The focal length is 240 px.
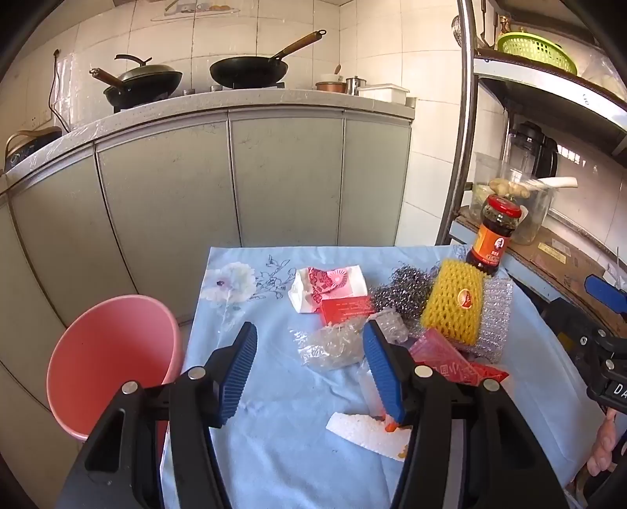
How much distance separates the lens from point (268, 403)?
0.190 m

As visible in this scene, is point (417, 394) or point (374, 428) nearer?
point (417, 394)

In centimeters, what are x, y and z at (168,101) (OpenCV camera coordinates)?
(-36.9, -42.1, 43.0)

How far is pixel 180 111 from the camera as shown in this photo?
0.463m

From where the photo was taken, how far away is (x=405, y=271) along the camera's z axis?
24.4 cm

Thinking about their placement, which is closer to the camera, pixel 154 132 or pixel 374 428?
pixel 374 428

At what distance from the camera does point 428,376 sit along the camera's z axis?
71 millimetres

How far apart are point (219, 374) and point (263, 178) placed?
714 millimetres

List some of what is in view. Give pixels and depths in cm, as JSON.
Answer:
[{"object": "bench", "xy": [274, 450], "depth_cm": 15.3}]

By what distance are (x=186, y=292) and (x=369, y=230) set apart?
0.806 meters

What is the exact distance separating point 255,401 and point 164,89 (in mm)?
969

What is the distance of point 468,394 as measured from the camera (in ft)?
0.212

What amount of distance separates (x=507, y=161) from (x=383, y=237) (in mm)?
711

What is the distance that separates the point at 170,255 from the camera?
2.178ft

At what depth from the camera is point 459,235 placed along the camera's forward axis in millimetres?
480

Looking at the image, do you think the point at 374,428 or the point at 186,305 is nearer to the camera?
the point at 374,428

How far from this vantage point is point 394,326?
0.193 metres

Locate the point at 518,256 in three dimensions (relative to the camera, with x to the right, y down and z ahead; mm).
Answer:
(411, -19, 352)
